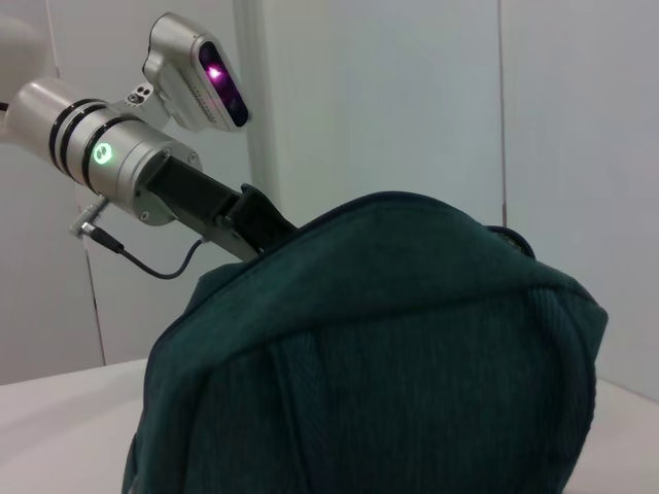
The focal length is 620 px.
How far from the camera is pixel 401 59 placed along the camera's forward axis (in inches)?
30.51

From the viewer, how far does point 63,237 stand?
139.9cm

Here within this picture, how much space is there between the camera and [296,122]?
3.901 ft

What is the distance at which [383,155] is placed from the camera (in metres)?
0.854

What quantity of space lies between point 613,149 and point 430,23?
286 mm

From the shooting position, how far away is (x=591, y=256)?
1.817 feet

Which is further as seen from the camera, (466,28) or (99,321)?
(99,321)

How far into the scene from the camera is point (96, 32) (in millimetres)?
1327

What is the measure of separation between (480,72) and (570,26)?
116 mm

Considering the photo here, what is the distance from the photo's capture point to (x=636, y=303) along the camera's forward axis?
0.517 meters

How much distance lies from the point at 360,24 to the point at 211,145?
64.2 cm

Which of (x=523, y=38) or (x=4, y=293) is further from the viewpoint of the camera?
(x=4, y=293)

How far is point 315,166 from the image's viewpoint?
1.118 m

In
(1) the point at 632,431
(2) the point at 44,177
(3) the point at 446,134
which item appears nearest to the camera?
(1) the point at 632,431

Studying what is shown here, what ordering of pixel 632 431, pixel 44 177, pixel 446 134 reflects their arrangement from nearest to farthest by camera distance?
pixel 632 431 → pixel 446 134 → pixel 44 177

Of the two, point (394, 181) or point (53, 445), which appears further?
point (394, 181)

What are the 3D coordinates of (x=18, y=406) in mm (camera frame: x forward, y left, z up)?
(598, 302, -150)

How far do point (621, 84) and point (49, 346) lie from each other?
1330 millimetres

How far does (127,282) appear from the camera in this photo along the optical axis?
1.445 m

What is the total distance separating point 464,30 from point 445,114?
9.3cm

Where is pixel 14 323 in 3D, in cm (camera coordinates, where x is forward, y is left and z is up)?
(139.6, 71.3, -16.6)

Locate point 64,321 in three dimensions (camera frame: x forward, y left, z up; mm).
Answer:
(1434, 620, -166)

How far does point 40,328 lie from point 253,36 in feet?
2.658
